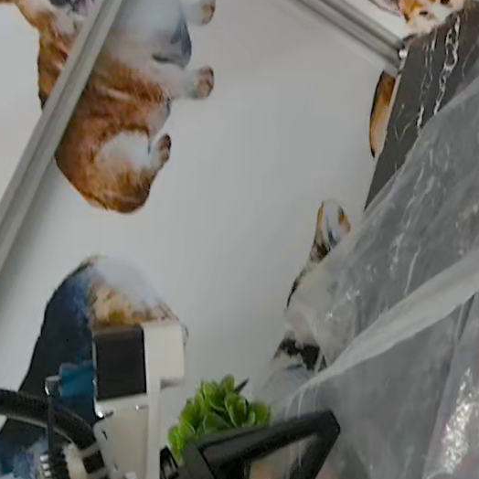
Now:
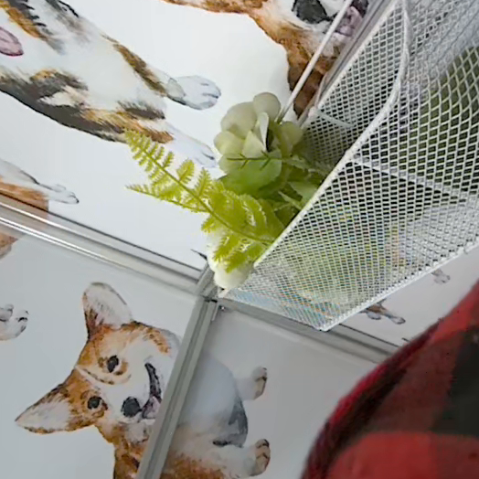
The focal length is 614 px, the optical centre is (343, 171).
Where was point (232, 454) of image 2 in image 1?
[173, 73]
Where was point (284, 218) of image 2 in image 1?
out of view
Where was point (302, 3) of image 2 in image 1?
out of view
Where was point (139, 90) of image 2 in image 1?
out of view
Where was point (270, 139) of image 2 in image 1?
out of view
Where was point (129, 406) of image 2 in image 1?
out of view
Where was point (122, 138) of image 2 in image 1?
out of view
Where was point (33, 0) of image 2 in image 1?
out of view
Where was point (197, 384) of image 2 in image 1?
out of view
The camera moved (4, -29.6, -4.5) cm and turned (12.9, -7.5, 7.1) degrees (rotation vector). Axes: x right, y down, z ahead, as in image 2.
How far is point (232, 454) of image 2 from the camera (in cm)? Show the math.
In image 1: (173, 73)
Lens distortion: small, but non-square pixels can throw off triangulation
Estimated depth ≈ 89.6 cm
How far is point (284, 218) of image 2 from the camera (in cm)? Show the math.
In image 1: out of view, so can't triangulate
Estimated depth ≈ 43.9 cm
